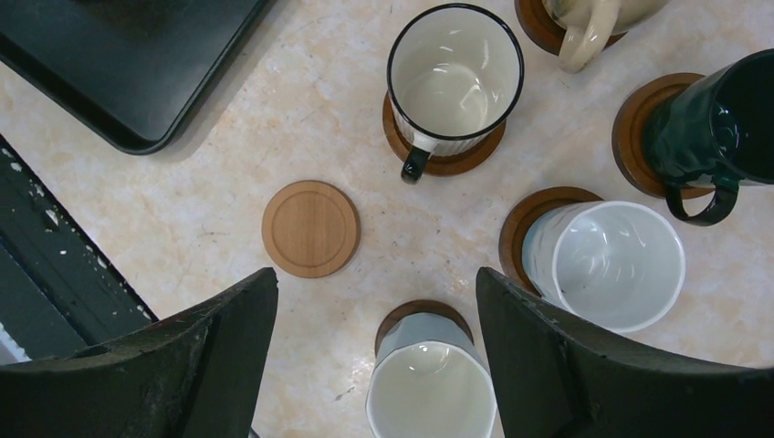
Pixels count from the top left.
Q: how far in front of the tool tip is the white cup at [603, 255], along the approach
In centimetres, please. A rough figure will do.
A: Still 12 centimetres.
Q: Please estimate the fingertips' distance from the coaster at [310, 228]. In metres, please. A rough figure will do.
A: Something like 0.22 metres.
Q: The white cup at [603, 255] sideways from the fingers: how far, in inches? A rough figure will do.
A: Roughly 8 inches to the right for the white cup at [603, 255].
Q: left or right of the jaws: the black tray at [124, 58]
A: Going by the photo, left.
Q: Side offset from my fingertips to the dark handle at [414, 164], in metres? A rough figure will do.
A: It's 0.02 metres to the right.
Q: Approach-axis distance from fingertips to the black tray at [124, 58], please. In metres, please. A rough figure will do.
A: Close to 0.28 metres.
